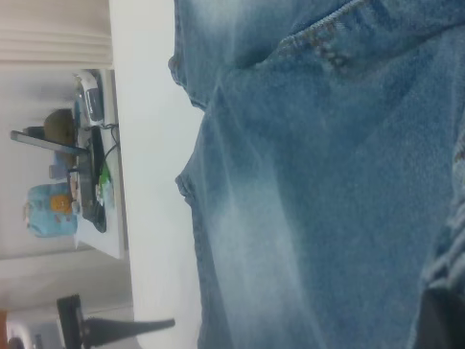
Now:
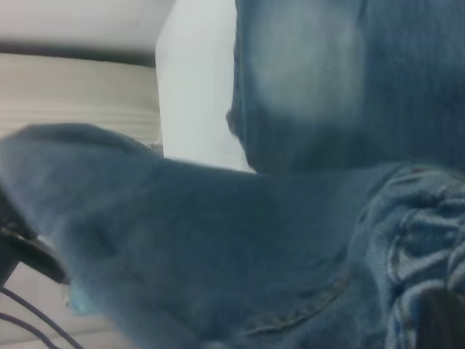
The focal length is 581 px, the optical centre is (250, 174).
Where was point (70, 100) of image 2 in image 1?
[11, 17]
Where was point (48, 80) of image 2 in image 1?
out of view
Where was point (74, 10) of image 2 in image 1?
out of view
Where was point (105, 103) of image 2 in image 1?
[51, 21]
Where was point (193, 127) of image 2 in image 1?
[143, 55]
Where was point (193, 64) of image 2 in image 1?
out of view
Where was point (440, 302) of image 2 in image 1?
on the gripper
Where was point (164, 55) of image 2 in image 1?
out of view
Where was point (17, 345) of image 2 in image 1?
out of view
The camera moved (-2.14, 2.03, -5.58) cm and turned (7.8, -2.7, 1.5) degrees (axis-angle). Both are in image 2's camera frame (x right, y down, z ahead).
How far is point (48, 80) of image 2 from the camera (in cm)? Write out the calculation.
Same point in image 1: out of view, so can't triangulate
Estimated depth: about 102.4 cm
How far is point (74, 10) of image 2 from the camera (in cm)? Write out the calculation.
Same point in image 1: out of view, so can't triangulate
Estimated depth: about 92.7 cm
